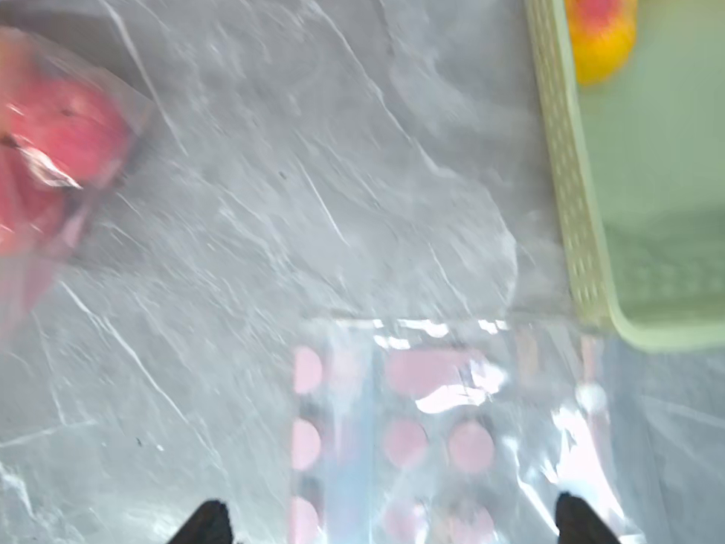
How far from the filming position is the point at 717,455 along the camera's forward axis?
0.962 ft

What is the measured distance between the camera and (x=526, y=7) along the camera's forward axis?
13.44 inches

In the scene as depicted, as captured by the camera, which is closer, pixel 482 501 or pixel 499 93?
pixel 482 501

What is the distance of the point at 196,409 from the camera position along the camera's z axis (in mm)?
330

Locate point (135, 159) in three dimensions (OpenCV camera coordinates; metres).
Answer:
(-0.158, -0.074, 0.357)

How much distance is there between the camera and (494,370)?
313 millimetres

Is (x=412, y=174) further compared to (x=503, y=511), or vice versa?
(x=412, y=174)

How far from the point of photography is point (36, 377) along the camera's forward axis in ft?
1.128

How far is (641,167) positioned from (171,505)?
359 millimetres

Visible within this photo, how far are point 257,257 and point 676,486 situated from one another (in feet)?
0.950

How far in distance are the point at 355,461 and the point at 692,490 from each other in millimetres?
202

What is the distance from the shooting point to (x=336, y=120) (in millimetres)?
346

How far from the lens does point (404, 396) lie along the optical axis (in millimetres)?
317

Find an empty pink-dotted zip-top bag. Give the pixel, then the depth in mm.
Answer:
[436,438], 311 mm

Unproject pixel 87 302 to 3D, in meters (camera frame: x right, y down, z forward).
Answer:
(-0.182, 0.018, 0.347)

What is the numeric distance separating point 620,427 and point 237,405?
0.237 meters

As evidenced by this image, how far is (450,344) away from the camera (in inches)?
12.52

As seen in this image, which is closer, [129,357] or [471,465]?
[471,465]
